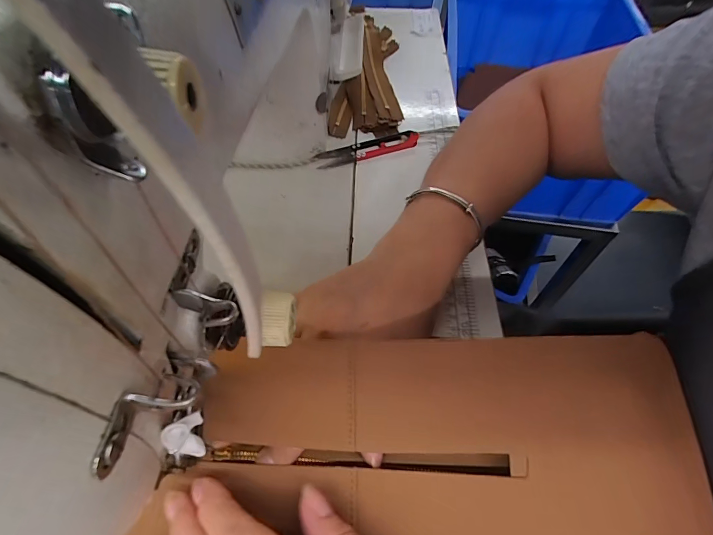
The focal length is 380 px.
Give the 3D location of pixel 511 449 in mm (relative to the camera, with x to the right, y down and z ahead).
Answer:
(82, 96, 202)

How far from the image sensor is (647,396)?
0.199m

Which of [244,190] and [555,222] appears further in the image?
[555,222]

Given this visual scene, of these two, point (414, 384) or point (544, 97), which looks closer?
point (414, 384)

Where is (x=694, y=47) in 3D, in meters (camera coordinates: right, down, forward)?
(0.202, -0.132, 0.229)

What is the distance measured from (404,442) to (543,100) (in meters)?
0.286

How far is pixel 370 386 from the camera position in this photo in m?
0.206

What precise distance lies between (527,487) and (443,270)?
0.127m

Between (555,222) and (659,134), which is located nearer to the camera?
(659,134)

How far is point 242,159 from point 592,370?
12.77 inches

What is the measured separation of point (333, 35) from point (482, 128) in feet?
0.723

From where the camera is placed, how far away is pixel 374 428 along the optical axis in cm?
20.6

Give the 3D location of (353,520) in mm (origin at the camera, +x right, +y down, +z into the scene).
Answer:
(-2, 134, 203)

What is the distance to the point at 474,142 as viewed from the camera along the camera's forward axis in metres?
0.306

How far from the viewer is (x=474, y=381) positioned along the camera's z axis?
0.206 metres

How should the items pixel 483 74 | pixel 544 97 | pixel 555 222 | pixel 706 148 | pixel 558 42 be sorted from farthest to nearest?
1. pixel 483 74
2. pixel 558 42
3. pixel 555 222
4. pixel 544 97
5. pixel 706 148

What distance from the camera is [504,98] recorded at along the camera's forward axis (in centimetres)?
31.8

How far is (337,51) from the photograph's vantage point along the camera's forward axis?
1.449 feet

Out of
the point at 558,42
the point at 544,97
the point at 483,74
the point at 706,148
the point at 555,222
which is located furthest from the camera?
the point at 483,74

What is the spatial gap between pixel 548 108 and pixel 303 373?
286 mm

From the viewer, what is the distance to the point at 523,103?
1.029ft

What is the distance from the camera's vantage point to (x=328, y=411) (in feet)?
0.680

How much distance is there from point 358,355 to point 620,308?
1.197 meters
